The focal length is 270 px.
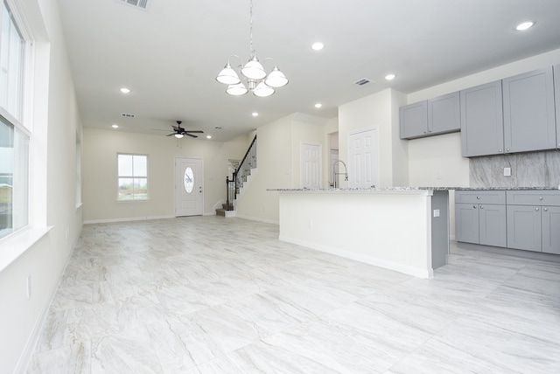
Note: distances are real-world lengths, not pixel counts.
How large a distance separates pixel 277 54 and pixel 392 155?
294cm

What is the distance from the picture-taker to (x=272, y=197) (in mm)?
7883

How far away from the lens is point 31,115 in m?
2.17

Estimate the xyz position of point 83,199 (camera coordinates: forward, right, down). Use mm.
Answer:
(8008, -5831, 377)

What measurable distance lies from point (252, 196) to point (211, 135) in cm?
268

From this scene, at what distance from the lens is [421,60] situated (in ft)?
13.7

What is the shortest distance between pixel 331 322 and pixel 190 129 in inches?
316

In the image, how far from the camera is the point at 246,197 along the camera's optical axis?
29.9ft

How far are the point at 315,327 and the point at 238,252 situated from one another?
8.11 ft

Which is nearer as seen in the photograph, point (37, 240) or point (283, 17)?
point (37, 240)

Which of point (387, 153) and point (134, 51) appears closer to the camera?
point (134, 51)

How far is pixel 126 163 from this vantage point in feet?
29.0

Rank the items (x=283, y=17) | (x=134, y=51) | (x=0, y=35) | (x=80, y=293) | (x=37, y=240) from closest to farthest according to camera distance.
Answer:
(x=0, y=35)
(x=37, y=240)
(x=80, y=293)
(x=283, y=17)
(x=134, y=51)

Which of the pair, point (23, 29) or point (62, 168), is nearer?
point (23, 29)

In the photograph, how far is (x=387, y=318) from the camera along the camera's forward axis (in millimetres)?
2055

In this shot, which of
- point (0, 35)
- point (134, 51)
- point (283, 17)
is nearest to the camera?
point (0, 35)

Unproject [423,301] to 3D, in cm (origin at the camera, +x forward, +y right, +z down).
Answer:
(235, 126, 100)

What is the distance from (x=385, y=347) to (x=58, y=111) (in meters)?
3.79

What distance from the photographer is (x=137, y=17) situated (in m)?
3.08

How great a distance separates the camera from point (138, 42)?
357cm

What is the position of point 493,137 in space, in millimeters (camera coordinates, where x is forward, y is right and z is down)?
(4168, 3305, -764)

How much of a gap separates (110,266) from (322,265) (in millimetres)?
2775

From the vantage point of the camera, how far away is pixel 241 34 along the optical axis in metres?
3.44
